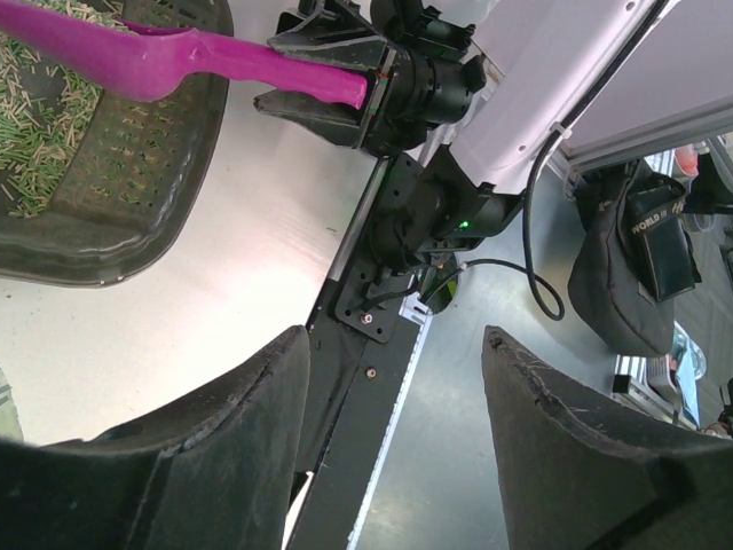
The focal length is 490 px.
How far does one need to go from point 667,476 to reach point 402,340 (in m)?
0.47

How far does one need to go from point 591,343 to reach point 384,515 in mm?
416

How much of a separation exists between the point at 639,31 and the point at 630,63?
34.9 centimetres

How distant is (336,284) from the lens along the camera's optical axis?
47.7 centimetres

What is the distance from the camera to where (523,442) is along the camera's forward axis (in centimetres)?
9.6

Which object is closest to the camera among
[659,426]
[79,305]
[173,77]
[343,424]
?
[659,426]

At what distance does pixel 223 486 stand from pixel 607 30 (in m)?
0.32

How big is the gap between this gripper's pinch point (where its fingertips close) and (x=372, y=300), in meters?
0.33

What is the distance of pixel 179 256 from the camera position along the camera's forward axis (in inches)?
15.78

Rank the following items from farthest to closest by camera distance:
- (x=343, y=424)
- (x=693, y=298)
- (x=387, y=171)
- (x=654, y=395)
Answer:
(x=693, y=298), (x=654, y=395), (x=387, y=171), (x=343, y=424)

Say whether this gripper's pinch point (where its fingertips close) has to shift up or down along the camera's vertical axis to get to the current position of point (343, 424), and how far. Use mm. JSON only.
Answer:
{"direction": "down", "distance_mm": 121}

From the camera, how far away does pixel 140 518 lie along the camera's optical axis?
2.29 inches

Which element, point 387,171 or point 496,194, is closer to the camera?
point 496,194

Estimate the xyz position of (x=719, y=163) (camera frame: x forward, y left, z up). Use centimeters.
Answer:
(111.0, -84.2, 26.6)

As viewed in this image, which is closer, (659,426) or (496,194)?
(659,426)

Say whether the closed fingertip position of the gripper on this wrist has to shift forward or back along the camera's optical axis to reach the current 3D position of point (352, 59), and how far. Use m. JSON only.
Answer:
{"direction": "forward", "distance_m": 0.186}

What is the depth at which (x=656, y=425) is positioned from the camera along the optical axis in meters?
0.07

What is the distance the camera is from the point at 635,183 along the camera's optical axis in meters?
0.70

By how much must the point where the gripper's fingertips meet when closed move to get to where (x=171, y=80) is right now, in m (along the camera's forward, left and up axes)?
(0.152, 0.125, 0.134)

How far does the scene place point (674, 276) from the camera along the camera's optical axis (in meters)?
0.68

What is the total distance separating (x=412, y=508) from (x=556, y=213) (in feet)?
1.46

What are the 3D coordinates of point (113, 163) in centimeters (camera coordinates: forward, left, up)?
(31.6, 15.6, 6.9)

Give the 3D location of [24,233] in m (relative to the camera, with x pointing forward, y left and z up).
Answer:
(0.276, 0.183, 0.022)

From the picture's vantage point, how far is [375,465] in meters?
0.48

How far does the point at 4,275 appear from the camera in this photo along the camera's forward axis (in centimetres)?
28.9

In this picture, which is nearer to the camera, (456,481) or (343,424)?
(343,424)
